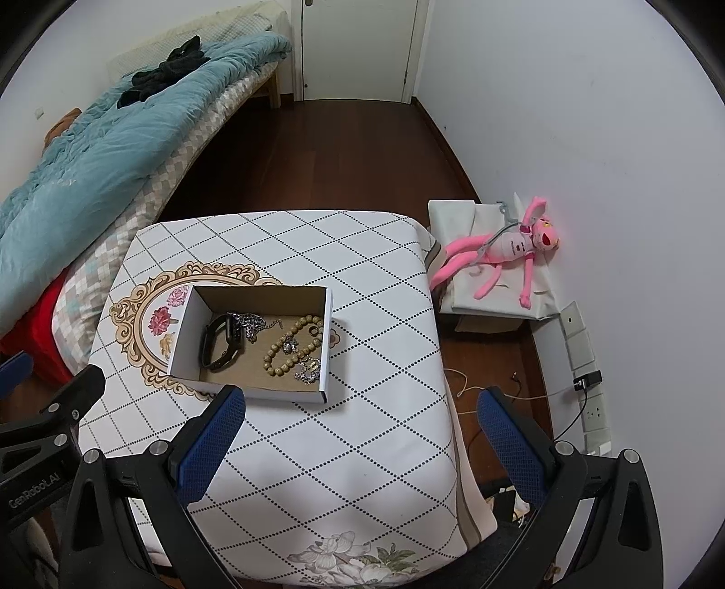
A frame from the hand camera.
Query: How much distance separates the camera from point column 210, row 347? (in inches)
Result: Looks like 13.3 in.
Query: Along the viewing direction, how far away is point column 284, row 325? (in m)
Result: The depth is 0.364 m.
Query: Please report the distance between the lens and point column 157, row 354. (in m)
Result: 0.327 m.
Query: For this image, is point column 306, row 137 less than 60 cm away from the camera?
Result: Nope
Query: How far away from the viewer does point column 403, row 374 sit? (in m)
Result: 0.343 m or so.
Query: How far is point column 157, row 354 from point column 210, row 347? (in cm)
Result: Estimated: 9.6 cm.
